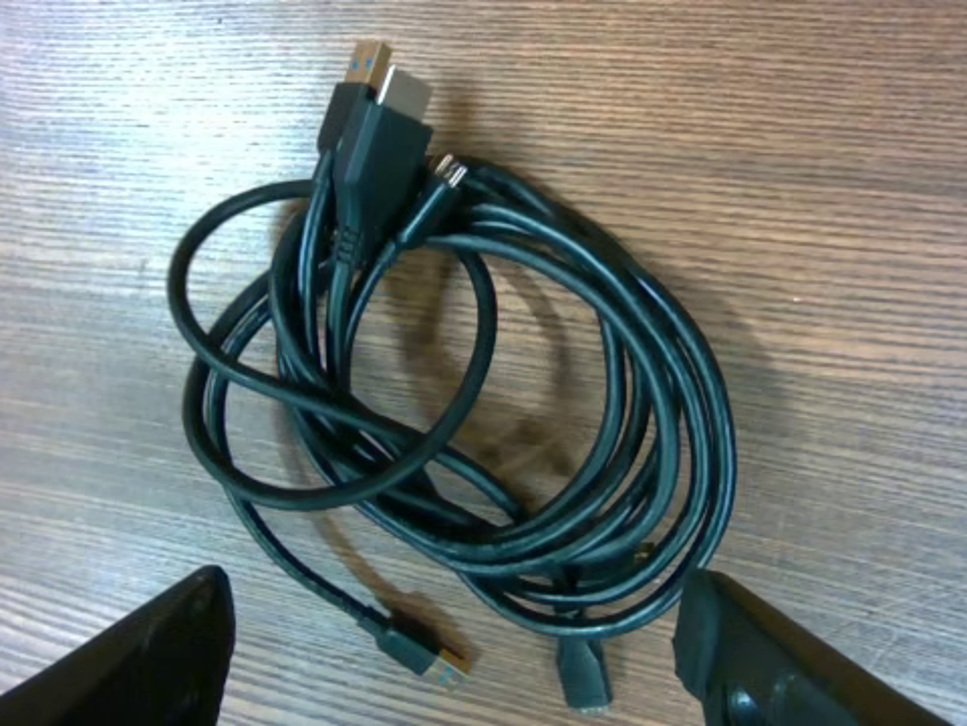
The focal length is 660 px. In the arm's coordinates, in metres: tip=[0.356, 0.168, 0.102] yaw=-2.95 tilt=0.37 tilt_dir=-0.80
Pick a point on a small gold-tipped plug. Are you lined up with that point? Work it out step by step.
Small gold-tipped plug: pixel (426, 650)
Where the gripper would land: (542, 431)
Offset right in the picture ≈ -0.037 m
Offset up in the picture ≈ -0.075 m
Picture right, in the arm's axes = (cos(yaw), sin(yaw)) = (cos(-2.95), sin(-2.95)) = (-0.982, -0.190)
Picture up, in the arm's axes = (-sin(yaw), cos(yaw)) = (0.190, -0.982)
Move = offset right × picture right + offset up × picture up = -0.037 × (-0.982, -0.190) + (-0.075) × (0.190, -0.982) = (0.022, 0.081) m
Target = tip + move = (0.356, 0.168) + (0.022, 0.081) = (0.378, 0.249) m
Length of the move = √(0.022² + 0.081²) = 0.084 m
Lined up (within 0.02 m)? 0.084 ≥ 0.02, so no
